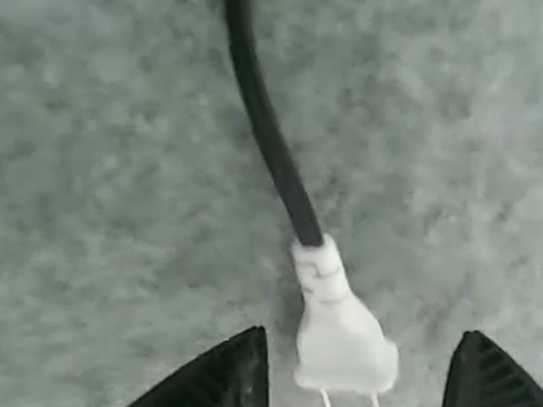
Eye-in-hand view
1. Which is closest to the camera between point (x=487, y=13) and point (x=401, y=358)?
Point (x=487, y=13).
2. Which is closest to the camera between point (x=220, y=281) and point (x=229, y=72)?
Point (x=229, y=72).
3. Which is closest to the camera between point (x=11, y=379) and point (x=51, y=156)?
Point (x=51, y=156).
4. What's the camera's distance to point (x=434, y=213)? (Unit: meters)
0.164 metres.
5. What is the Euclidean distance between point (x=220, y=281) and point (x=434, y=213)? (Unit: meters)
0.061 metres.
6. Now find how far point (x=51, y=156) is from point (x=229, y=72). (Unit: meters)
0.036 metres.
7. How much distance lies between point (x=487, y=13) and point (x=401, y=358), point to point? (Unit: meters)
0.128 metres.
